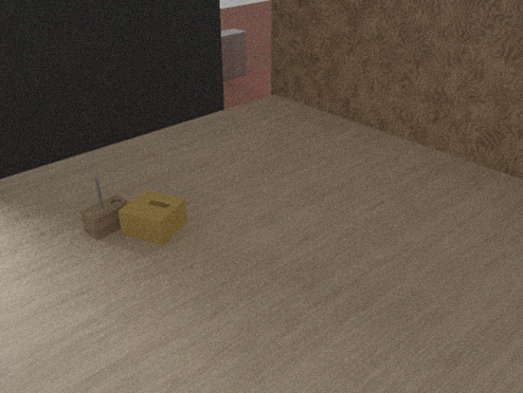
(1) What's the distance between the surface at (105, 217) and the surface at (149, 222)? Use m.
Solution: 0.071
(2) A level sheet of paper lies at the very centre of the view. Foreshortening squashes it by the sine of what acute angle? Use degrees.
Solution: 30
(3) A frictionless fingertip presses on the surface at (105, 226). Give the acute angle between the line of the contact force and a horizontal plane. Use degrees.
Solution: 0
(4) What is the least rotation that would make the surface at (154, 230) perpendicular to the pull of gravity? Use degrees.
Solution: 90
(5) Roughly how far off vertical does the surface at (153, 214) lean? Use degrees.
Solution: 89
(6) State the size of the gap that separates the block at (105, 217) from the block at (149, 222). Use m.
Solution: 0.005
